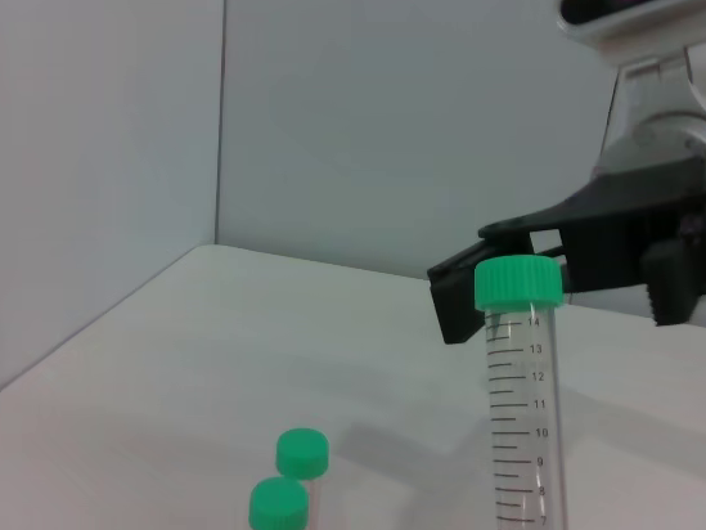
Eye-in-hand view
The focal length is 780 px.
> Estimate how far from the lens the spot at pixel <589, 324> is. Measure in cm. Number only.
73.7
> Is it the spot at pixel <601, 102> or the spot at pixel <579, 488> that's farther from the camera?
spot at pixel <601, 102>
> Compute the depth of the spot at pixel <481, 332> in camera coordinates. Measure in cm. Number only.
69.2
> Work out how far the spot at pixel <71, 275> is from the camera's viewpoint. Measure in cm. Number only.
58.1
